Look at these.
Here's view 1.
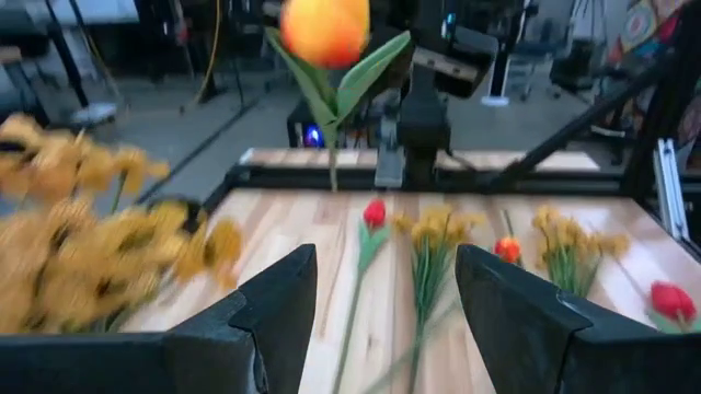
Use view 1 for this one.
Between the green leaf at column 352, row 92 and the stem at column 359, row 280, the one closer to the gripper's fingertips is the green leaf.
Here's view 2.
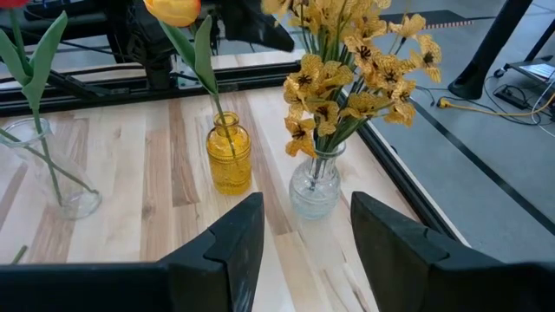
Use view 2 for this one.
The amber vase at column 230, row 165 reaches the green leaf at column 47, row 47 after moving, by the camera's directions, 149 millimetres to the left, 116 millimetres up and 137 millimetres back.
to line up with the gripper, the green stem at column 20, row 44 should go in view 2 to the right.
